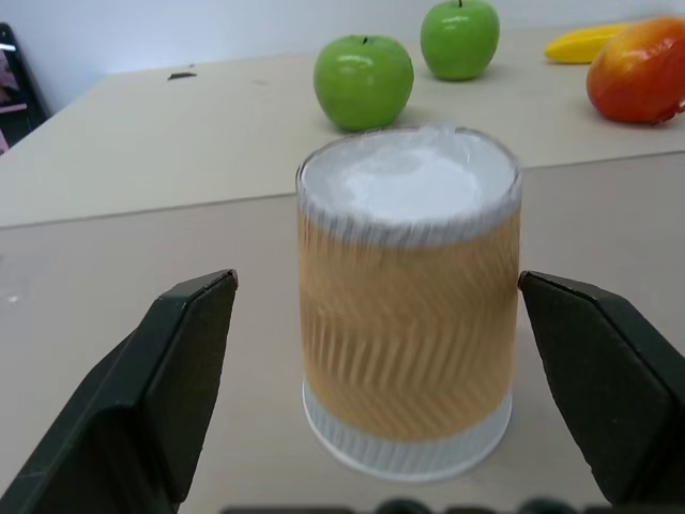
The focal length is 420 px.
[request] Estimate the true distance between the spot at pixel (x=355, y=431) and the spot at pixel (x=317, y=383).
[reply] 0.017 m.
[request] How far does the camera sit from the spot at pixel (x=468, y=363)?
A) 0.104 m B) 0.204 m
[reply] A
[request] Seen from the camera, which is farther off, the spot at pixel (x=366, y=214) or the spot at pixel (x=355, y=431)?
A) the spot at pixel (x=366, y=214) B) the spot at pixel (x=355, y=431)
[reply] B
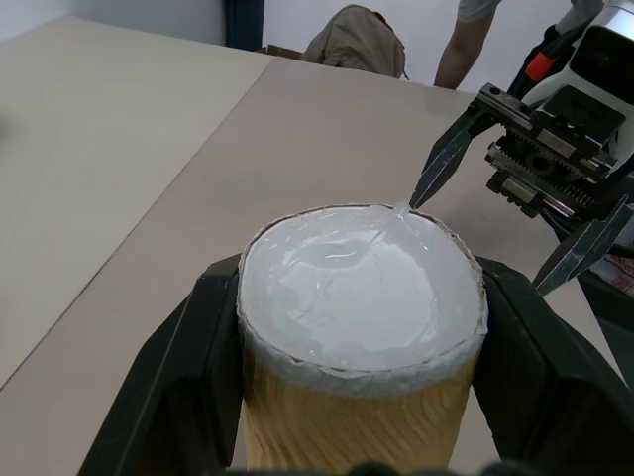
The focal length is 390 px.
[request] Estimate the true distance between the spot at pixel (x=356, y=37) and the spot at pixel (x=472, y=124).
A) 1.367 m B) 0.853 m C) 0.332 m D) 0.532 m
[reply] B
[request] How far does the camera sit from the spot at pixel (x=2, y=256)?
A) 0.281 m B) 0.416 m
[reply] A
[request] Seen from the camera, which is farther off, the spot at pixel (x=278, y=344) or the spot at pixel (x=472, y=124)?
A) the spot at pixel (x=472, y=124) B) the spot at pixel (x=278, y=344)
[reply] A
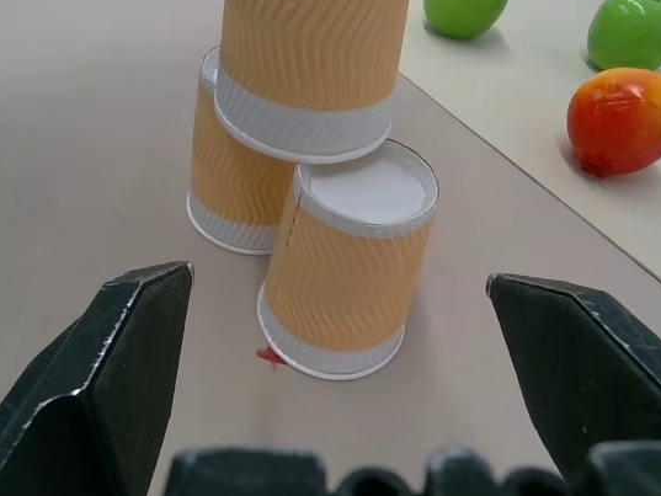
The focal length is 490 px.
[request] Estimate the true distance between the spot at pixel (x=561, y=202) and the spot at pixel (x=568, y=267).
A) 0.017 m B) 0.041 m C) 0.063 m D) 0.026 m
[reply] C
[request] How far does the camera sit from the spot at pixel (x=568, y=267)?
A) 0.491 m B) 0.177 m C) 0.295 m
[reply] C
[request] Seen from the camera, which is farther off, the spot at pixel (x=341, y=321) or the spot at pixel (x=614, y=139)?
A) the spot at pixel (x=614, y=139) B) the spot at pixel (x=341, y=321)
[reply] A
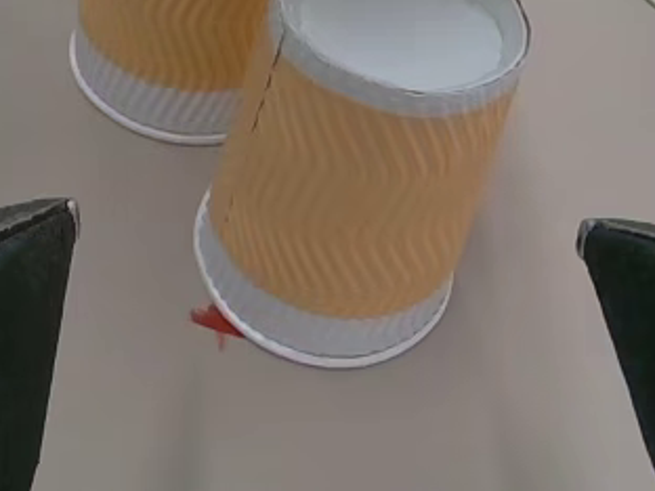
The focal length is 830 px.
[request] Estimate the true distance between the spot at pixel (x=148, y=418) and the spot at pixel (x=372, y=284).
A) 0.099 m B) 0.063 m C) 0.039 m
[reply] B
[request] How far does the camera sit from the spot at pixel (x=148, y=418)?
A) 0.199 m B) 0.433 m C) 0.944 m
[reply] A
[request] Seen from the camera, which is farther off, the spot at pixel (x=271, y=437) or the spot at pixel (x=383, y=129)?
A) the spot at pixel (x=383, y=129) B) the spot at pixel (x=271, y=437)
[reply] B
